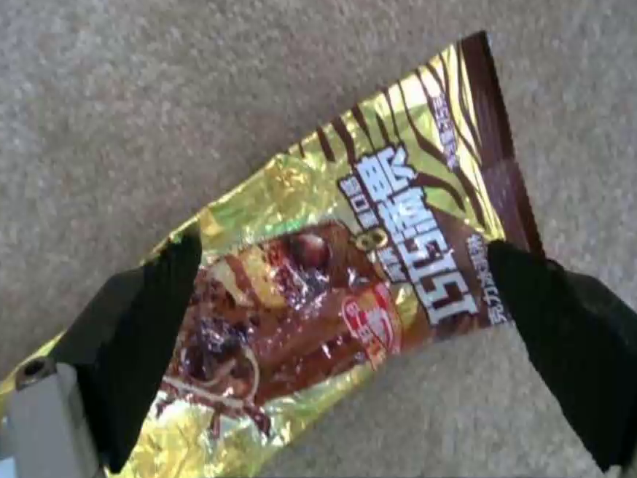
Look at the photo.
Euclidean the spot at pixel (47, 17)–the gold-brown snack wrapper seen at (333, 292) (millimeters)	126
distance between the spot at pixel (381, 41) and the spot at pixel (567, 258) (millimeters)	107
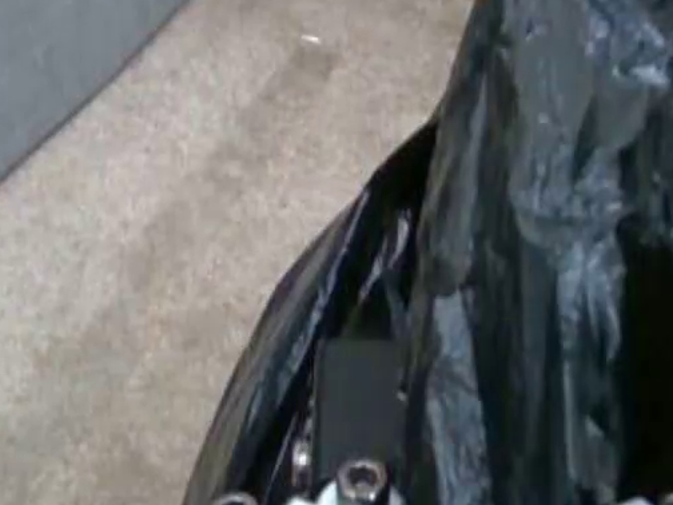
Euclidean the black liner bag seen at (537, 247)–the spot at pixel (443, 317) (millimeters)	17
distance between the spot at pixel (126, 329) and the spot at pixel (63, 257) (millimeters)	75
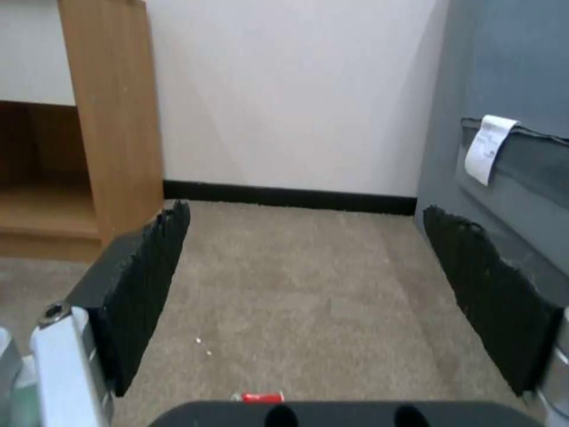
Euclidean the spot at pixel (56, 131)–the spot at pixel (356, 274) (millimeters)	942
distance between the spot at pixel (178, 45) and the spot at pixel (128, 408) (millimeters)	704
